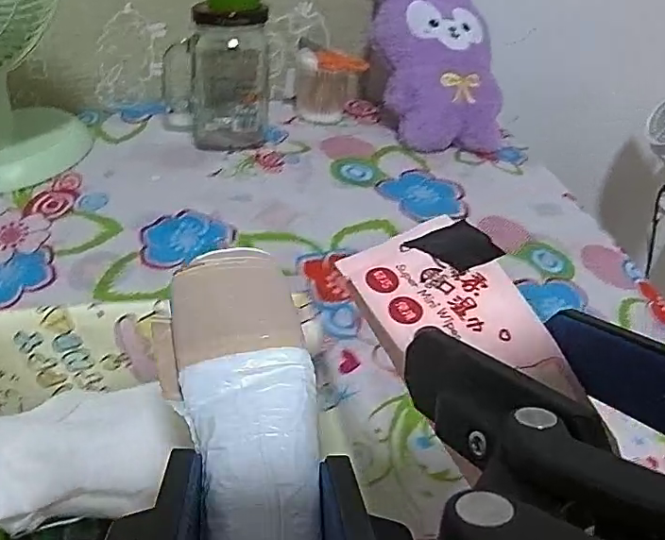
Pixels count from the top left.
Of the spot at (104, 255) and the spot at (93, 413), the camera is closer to the spot at (93, 413).
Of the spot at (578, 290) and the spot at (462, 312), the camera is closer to the spot at (462, 312).
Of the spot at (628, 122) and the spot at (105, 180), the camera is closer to the spot at (105, 180).
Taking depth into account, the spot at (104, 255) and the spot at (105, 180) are 4.7 inches apart.
